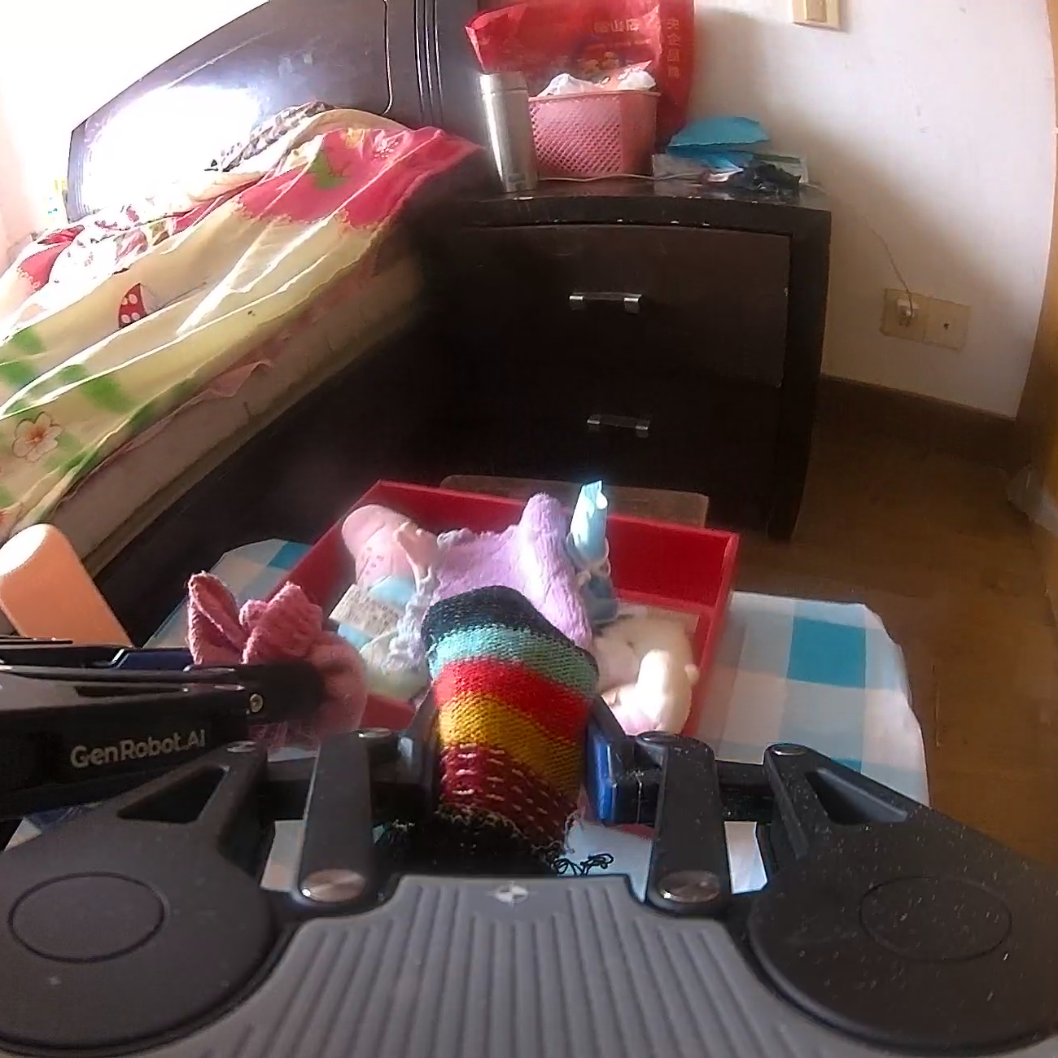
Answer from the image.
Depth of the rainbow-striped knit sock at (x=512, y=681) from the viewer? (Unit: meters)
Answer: 0.115 m.
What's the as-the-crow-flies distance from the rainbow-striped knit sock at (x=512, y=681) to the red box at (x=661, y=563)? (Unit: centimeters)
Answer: 31.2 cm.
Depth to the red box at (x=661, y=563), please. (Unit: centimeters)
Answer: 40.8 cm.
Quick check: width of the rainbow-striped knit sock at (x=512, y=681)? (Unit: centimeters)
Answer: 2.9 cm.
